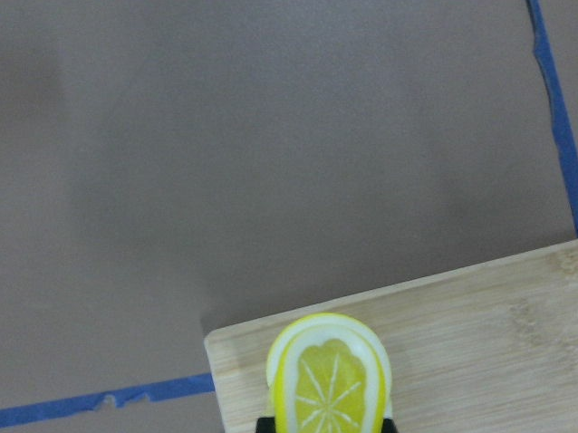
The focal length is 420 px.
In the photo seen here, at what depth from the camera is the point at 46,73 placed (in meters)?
0.245

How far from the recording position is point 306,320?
0.588 ft

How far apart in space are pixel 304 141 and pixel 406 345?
0.118 metres

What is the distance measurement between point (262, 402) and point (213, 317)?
0.168ft

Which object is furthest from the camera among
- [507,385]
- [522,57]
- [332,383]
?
[522,57]

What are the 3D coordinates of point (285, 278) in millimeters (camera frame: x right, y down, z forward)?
(-2, 34, 228)

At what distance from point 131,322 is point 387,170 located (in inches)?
6.45

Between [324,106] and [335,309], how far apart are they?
0.110 meters

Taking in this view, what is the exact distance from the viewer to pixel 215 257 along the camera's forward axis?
0.759 feet

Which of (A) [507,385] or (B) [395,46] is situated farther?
(B) [395,46]

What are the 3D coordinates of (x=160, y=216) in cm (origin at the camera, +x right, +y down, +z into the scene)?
(-7.2, 0.0, 23.5)

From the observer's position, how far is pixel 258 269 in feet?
0.752

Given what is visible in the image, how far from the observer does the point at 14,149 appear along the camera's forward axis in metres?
0.243

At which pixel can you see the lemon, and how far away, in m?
(330, 380), 0.156 m

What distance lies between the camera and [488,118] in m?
0.226

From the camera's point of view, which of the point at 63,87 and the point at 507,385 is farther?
the point at 63,87

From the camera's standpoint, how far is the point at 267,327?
0.686ft

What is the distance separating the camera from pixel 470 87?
0.228m
